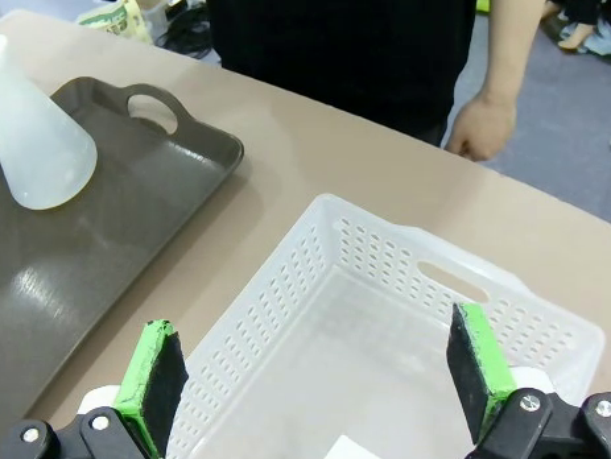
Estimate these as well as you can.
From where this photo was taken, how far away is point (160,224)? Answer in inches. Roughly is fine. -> 16 in
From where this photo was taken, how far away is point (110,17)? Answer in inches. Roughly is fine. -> 68 in
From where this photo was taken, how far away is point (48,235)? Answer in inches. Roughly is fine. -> 17 in
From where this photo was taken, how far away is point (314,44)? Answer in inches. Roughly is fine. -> 20 in
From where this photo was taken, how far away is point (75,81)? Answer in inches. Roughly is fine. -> 20 in
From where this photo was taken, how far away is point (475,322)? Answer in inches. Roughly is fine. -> 5 in
